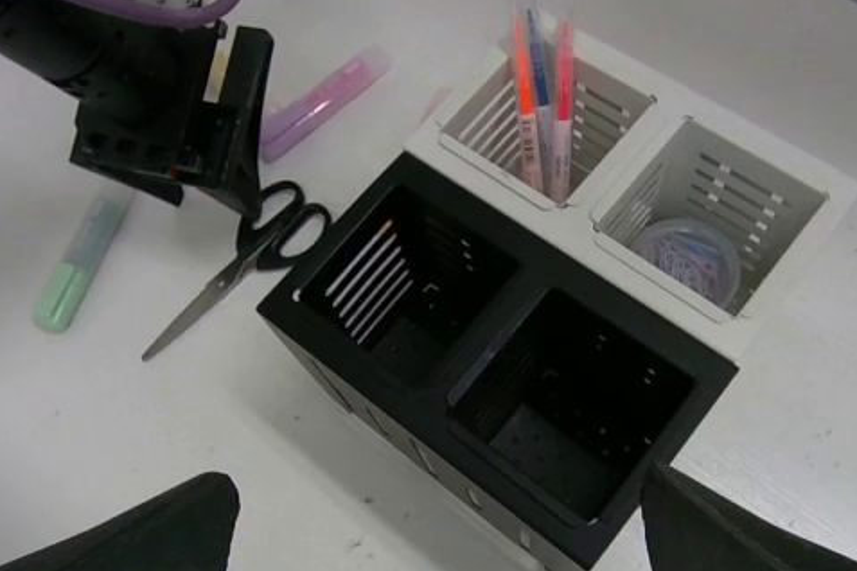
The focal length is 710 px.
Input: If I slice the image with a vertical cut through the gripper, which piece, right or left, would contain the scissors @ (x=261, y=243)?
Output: Left.
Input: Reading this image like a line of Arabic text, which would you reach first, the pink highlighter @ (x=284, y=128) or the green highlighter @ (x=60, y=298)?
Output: The pink highlighter.
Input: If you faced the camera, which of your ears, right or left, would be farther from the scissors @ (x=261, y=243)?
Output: Left.
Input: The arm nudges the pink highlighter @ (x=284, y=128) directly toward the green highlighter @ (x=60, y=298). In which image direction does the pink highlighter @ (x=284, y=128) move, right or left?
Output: Left.
